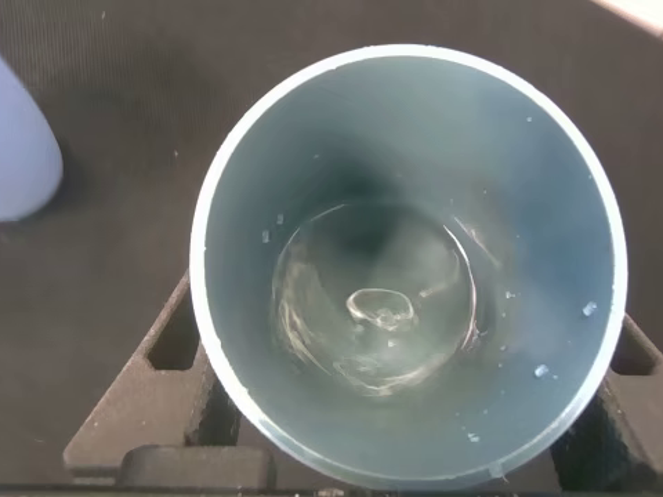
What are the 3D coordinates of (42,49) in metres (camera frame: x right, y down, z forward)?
(-0.153, -0.106, 0.243)

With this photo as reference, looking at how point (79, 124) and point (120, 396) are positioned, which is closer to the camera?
point (120, 396)

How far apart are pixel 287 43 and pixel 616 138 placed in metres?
0.202

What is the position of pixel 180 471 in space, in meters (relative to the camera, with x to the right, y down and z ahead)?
(-0.023, 0.034, 0.069)

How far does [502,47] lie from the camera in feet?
0.877

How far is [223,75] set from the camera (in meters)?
0.247

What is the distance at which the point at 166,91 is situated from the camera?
0.242 m

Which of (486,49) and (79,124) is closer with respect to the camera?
(79,124)

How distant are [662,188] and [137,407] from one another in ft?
0.973

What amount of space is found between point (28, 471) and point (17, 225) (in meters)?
0.112

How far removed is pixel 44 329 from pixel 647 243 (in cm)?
31.7

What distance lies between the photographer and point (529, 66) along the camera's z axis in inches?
10.47

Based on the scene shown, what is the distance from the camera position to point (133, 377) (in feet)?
0.281

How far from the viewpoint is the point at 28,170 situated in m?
0.196

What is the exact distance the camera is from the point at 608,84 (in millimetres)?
269

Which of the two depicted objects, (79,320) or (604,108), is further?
(604,108)

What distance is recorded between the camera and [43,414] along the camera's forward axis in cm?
20.2
